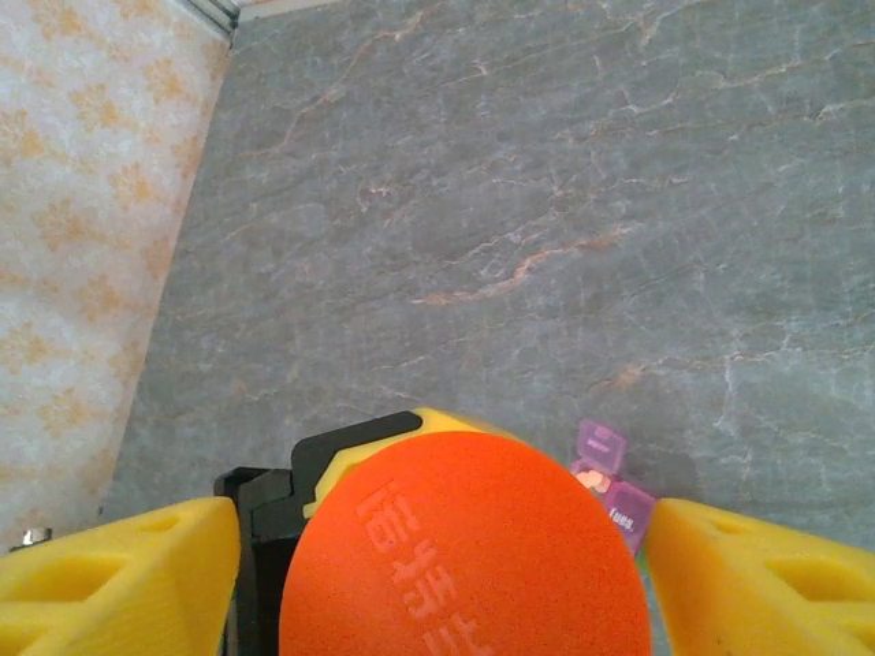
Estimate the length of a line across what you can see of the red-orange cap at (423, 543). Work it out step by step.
Real size ≈ 4.5 cm
Edges: (298, 543), (624, 543)
Size in the image = 624 - 298 = 326 px
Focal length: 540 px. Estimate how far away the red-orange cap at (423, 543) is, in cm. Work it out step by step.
Depth = focal length · real size / size in the image = 540 · 4.5 / 326 = 7.5 cm
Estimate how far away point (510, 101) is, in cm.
44.9
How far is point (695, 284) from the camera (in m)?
0.352
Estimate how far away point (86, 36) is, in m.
0.595
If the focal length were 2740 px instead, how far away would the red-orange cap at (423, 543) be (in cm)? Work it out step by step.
Depth = focal length · real size / size in the image = 2740 · 4.5 / 326 = 37.8 cm
